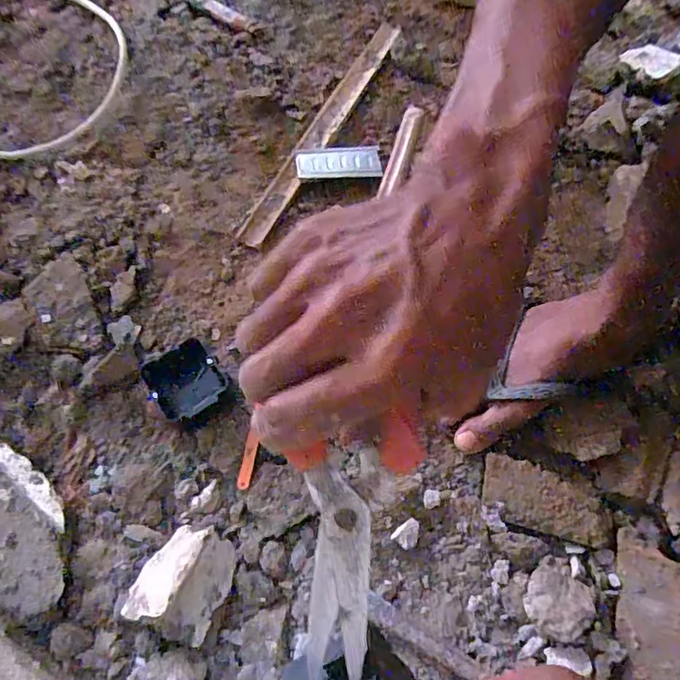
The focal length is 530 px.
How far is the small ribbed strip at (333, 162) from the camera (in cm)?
61.2
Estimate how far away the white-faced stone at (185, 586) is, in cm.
45.4
